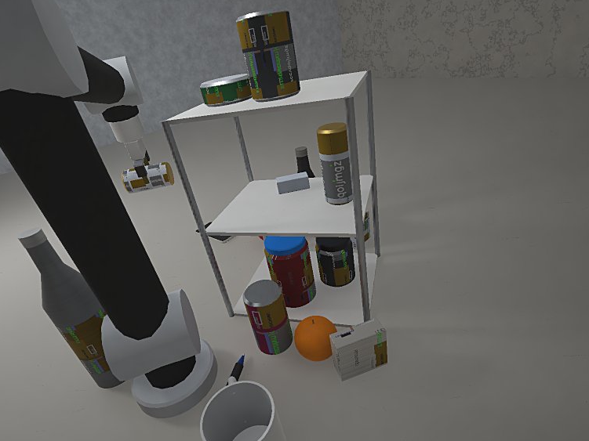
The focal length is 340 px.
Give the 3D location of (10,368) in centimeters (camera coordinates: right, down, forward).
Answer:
(-57.2, 29.9, 66.0)

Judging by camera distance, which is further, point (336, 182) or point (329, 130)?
point (336, 182)

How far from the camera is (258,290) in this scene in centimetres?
55.6

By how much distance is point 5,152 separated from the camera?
32.8 cm

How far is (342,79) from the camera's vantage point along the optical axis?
55.7cm

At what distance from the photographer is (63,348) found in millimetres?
688

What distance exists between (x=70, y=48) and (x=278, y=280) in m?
0.462

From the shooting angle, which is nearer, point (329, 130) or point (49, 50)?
point (49, 50)

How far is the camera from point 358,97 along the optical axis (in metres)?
2.492

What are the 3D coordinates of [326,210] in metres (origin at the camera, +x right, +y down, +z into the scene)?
(0.056, -0.018, 0.591)

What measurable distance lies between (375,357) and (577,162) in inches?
38.01

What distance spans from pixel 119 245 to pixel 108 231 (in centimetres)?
2.3

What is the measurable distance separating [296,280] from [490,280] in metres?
0.380

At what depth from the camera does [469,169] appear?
1.113m

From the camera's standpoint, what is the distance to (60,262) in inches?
19.70

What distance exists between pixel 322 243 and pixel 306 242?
1.70 inches

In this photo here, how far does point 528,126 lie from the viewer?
4.493 feet

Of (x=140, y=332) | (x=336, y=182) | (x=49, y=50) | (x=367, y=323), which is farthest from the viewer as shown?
(x=336, y=182)

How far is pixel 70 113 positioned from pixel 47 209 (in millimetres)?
105

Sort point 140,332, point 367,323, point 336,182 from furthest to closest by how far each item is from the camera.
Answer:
point 336,182 → point 367,323 → point 140,332

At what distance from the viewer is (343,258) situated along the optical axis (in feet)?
2.187

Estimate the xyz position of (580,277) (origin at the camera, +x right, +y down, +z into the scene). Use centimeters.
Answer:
(52.8, 10.6, 63.1)
